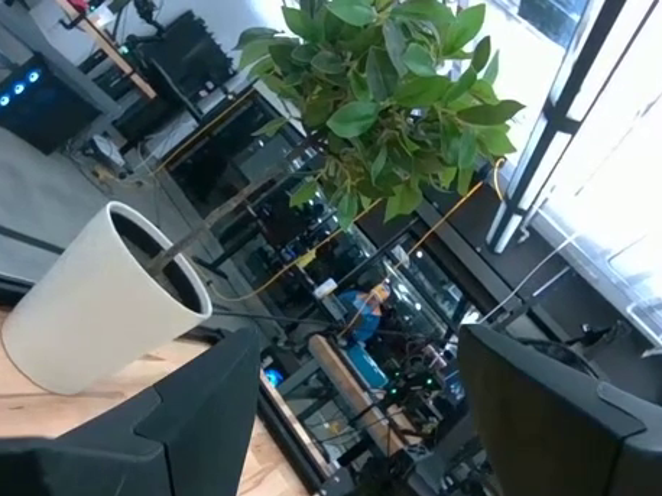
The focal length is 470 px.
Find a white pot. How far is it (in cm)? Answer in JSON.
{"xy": [99, 315], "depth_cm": 37.6}
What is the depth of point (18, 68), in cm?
312.6
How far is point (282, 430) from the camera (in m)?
0.797
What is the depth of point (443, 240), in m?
4.773
